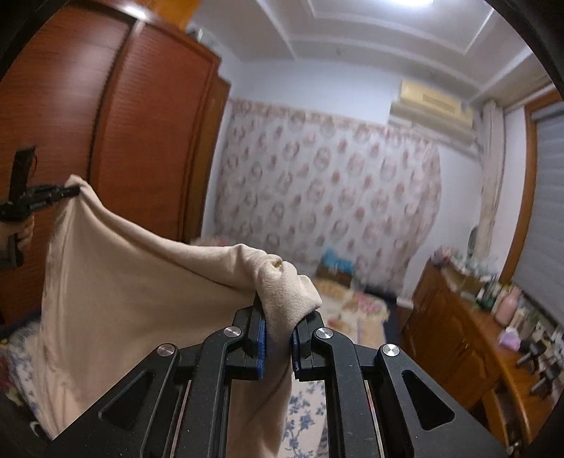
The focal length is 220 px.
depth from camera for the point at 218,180 Approximately 2.33 m.
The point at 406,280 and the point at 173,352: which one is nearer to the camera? The point at 173,352, it seems.
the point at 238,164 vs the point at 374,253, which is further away Probably the point at 238,164.
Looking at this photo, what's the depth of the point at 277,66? Estimated at 1.88 m.
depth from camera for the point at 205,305 It's about 0.12 m away.
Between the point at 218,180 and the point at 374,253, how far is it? My estimate is 1.81 m.
